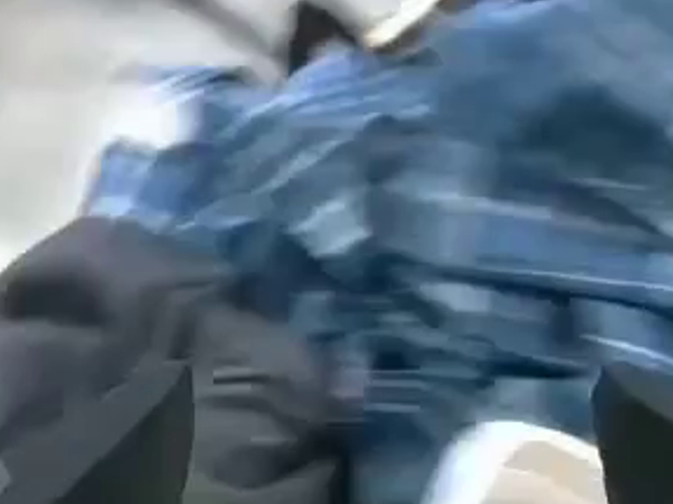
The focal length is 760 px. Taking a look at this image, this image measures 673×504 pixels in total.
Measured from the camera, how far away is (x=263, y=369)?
35.8cm

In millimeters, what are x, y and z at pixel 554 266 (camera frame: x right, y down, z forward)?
(88, 6, 306)

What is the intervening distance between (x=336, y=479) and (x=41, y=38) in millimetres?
1655

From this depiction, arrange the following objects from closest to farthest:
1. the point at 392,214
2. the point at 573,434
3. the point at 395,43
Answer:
the point at 573,434 → the point at 392,214 → the point at 395,43

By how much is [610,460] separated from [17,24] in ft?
6.246

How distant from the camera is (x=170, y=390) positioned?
0.094 m

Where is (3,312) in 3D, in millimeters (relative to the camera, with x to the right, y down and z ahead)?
(-165, 30, 374)

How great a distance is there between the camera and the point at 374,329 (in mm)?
355

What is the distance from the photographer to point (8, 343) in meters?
0.361

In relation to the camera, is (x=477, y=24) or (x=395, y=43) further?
(x=395, y=43)

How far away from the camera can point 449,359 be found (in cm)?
32.7

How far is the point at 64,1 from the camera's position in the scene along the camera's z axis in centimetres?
180.4

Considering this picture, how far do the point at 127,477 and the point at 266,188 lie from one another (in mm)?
316

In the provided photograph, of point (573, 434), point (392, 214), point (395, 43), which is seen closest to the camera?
point (573, 434)

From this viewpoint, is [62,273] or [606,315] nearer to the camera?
[606,315]

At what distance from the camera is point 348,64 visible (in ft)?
1.590

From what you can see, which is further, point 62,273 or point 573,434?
point 62,273

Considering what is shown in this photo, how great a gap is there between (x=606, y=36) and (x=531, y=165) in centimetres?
6.1

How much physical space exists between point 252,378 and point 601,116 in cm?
19.3

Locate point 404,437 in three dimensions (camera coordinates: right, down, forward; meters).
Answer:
(0.030, 0.081, 0.329)

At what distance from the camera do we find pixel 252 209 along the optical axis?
0.387 metres

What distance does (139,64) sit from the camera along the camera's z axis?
1.728m

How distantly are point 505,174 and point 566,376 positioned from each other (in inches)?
3.60
